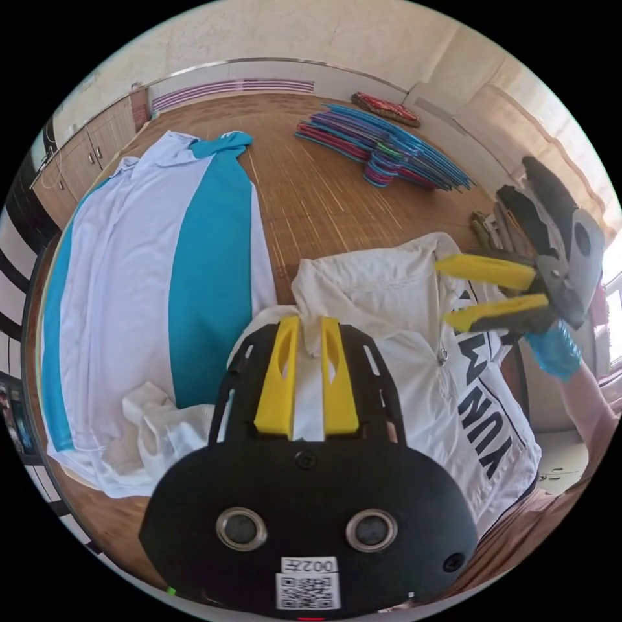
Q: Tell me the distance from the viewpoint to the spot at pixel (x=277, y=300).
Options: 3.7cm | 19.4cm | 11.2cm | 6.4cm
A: 19.4cm
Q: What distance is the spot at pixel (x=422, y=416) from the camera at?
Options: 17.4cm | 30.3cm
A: 17.4cm
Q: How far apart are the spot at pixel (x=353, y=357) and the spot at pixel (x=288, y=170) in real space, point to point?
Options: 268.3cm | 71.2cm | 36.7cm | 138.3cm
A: 36.7cm
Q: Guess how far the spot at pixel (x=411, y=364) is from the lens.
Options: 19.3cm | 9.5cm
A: 19.3cm
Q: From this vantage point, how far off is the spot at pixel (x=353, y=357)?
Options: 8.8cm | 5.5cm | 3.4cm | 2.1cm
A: 8.8cm
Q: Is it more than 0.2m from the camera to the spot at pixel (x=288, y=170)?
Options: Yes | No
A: Yes
